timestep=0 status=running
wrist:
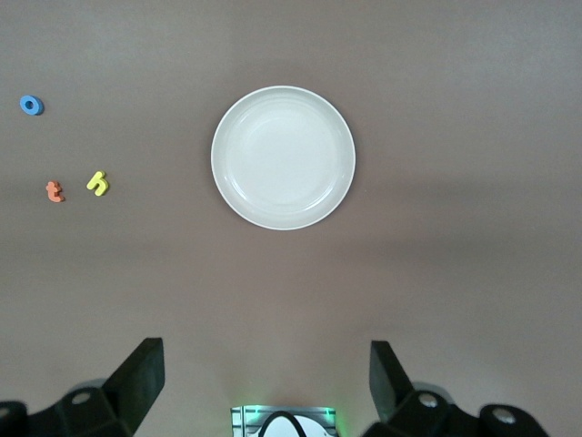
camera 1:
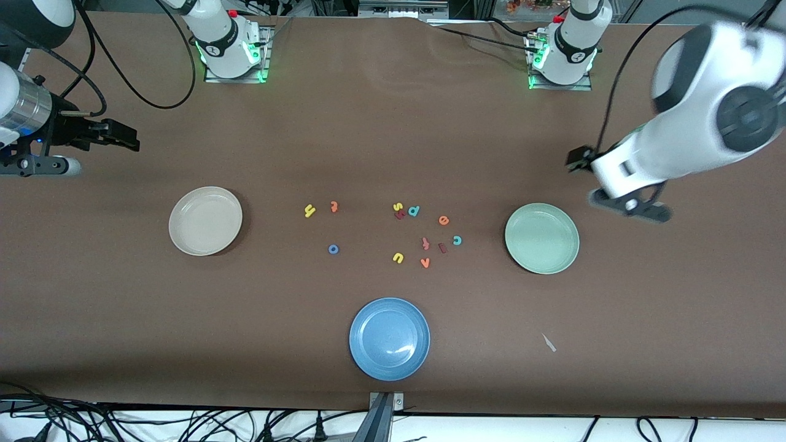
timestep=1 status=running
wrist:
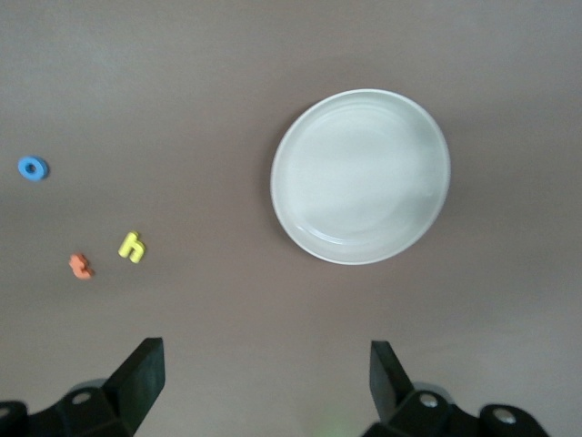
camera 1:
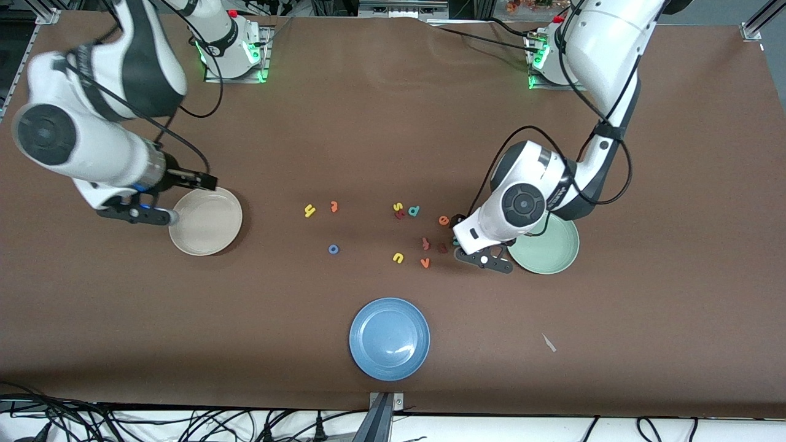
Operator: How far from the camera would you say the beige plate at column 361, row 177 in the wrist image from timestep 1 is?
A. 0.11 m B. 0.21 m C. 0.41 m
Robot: C. 0.41 m
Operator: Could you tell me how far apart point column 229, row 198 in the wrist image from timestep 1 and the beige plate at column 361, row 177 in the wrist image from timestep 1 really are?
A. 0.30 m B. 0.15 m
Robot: B. 0.15 m
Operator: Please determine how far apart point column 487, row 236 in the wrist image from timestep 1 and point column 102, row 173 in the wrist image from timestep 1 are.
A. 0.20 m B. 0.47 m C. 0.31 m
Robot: B. 0.47 m
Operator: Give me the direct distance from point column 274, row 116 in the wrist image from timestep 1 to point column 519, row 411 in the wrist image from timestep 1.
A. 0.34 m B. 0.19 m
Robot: A. 0.34 m
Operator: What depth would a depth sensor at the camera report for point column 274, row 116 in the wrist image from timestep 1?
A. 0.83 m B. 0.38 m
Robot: B. 0.38 m
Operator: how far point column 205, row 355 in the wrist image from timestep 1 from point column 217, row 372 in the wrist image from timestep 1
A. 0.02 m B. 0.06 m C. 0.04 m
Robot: C. 0.04 m
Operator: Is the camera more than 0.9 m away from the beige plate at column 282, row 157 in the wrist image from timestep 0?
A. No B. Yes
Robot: A. No
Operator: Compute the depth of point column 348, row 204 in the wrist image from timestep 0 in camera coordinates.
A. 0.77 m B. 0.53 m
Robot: B. 0.53 m
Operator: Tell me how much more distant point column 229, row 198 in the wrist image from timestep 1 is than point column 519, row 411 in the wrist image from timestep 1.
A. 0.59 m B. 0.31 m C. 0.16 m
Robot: B. 0.31 m
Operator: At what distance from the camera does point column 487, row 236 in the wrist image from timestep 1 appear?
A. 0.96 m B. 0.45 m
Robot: B. 0.45 m
